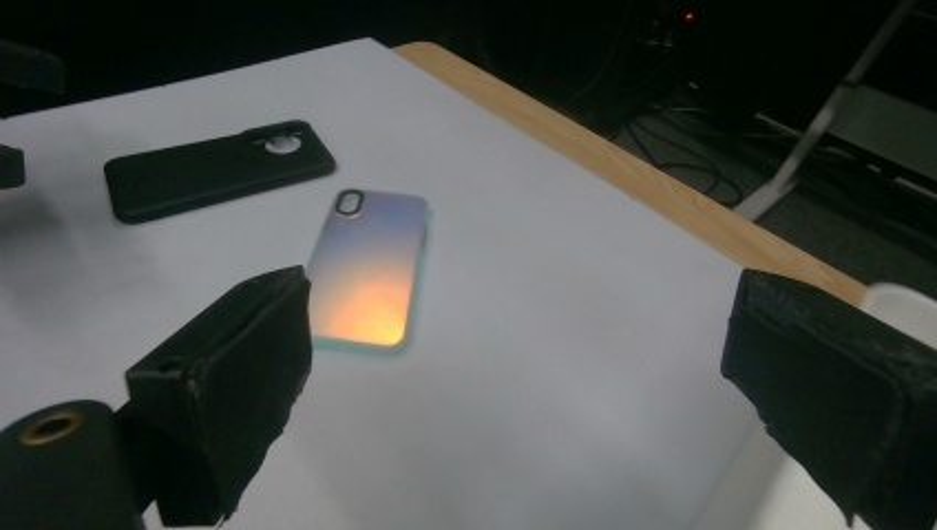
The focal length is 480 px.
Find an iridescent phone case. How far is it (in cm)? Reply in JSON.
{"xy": [370, 270], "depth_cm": 33.0}
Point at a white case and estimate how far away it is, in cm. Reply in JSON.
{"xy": [900, 303], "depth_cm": 23.9}
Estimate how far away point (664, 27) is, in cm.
168.6
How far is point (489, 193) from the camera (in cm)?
41.3
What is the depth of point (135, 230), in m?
0.339
